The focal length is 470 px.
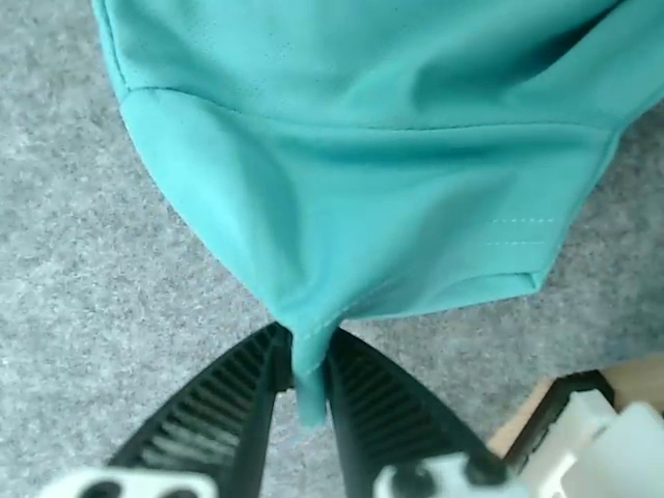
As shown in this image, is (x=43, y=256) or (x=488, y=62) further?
(x=43, y=256)

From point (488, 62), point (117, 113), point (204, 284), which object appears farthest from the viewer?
point (204, 284)

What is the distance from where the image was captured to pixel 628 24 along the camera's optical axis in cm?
12.1

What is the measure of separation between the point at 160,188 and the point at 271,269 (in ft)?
0.15

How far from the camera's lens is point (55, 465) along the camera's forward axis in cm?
20.2

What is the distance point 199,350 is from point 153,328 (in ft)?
0.06

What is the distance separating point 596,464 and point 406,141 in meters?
0.13

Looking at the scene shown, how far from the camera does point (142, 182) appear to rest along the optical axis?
155mm

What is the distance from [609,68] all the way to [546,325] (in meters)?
0.08

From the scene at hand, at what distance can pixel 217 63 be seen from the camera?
0.428 ft

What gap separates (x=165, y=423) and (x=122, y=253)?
92mm

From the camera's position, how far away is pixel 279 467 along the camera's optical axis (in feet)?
0.65

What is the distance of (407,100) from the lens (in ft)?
0.42

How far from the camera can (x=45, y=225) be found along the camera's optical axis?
162 millimetres

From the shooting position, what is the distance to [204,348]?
0.582 feet

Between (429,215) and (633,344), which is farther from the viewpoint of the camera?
(633,344)

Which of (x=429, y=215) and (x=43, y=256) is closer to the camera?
(x=429, y=215)

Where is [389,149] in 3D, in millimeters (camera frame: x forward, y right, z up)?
(131, 17, 28)

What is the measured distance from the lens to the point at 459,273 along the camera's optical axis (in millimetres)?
140

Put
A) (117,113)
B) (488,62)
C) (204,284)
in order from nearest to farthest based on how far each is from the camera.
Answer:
(488,62) < (117,113) < (204,284)

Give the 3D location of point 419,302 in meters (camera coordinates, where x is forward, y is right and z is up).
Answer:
(0.141, 0.027, -0.016)

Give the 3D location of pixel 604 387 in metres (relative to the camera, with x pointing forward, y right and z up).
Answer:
(0.176, 0.103, -0.051)

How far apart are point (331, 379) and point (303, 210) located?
0.155 feet
